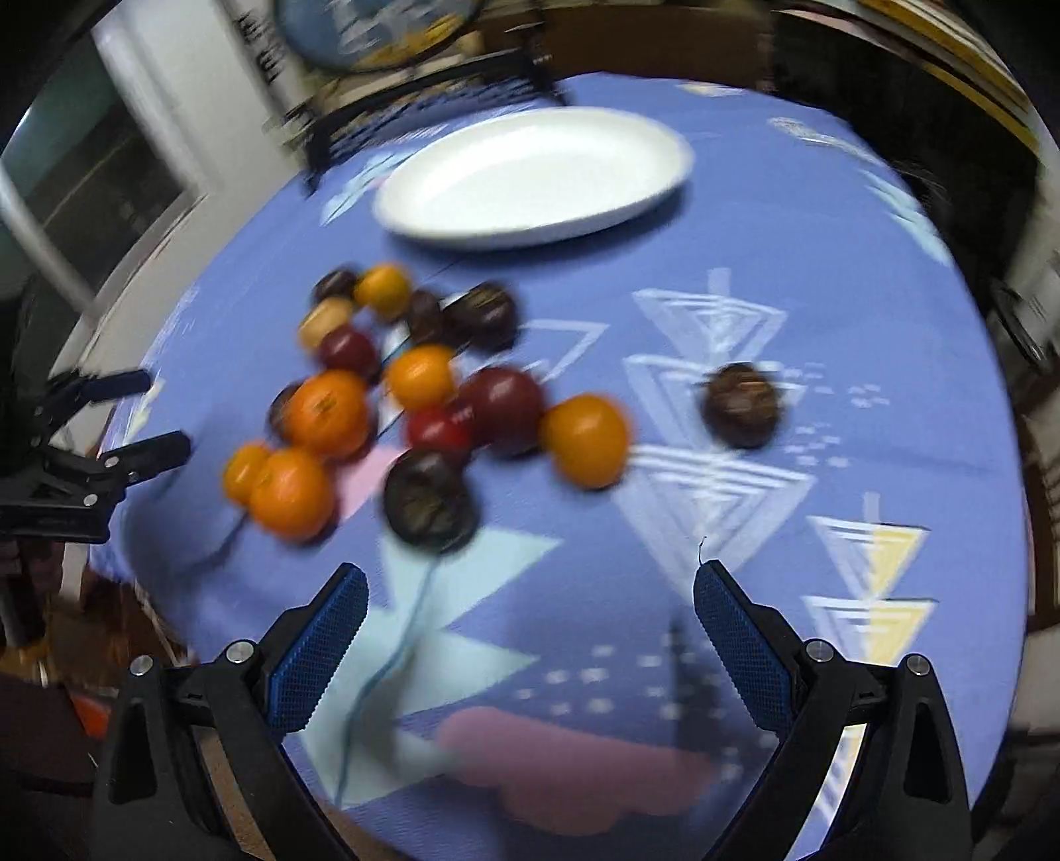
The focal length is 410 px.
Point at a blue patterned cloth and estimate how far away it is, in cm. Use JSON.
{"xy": [561, 710], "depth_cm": 12.9}
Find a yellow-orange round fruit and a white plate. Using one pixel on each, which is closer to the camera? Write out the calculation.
Yellow-orange round fruit: at (587, 434), depth: about 15.0 cm
White plate: at (546, 175), depth: about 29.3 cm
Depths: 15.0 < 29.3
Closer: yellow-orange round fruit
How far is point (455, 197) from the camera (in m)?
0.300
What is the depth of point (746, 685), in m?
0.071
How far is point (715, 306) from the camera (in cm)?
20.4
